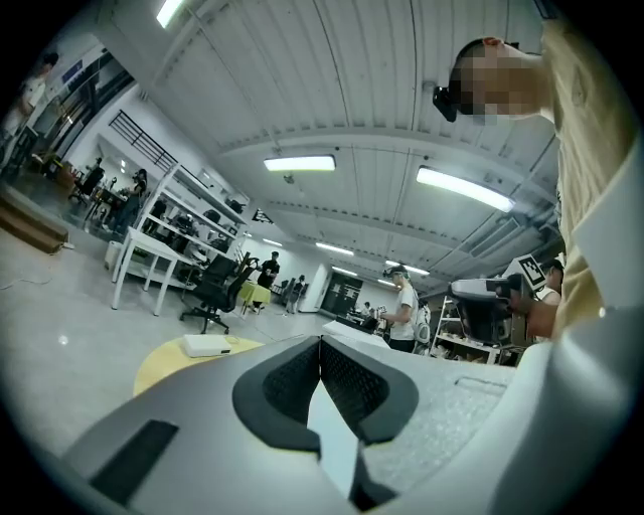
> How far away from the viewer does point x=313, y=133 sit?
1.67 m
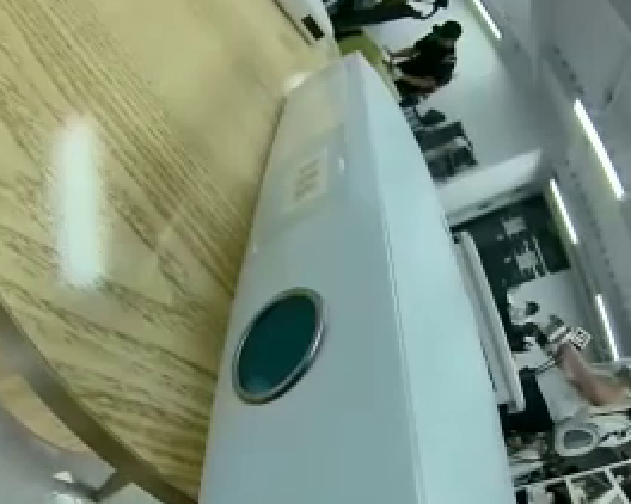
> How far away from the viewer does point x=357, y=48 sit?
2.99 m
